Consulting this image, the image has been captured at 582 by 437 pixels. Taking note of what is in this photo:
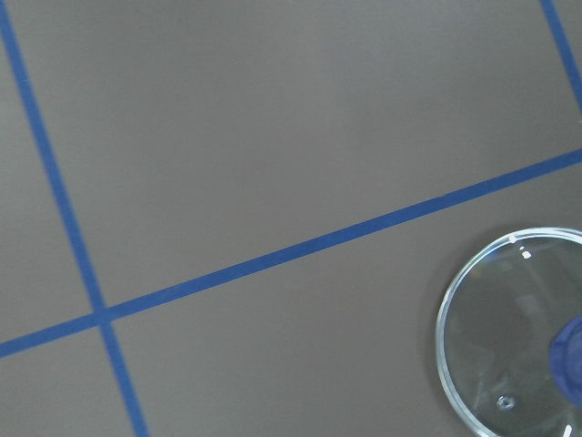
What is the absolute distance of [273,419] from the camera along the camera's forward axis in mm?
307

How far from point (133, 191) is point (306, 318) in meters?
0.16

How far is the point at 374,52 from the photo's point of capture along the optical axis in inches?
12.59

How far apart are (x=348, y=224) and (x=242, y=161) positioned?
92 mm

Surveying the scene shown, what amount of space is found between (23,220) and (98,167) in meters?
0.07

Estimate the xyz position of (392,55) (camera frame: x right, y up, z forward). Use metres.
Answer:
(0.077, 0.125, 0.320)

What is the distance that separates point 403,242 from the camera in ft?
1.03

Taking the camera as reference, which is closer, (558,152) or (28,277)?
(28,277)

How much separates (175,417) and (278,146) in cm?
21.1

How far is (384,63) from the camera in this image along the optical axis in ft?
1.05

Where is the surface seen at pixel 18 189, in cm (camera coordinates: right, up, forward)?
(-19.7, 2.2, 30.4)

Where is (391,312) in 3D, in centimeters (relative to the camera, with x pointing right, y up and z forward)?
(7.4, -6.8, 31.3)

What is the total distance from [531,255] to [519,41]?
6.50 inches

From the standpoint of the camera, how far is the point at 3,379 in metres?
0.30

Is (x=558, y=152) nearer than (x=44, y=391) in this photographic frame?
No

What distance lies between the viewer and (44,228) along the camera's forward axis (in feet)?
1.00

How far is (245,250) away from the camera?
0.31 m

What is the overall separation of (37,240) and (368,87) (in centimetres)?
26.7

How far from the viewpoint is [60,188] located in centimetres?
30.6

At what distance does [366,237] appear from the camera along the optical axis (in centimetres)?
31.4
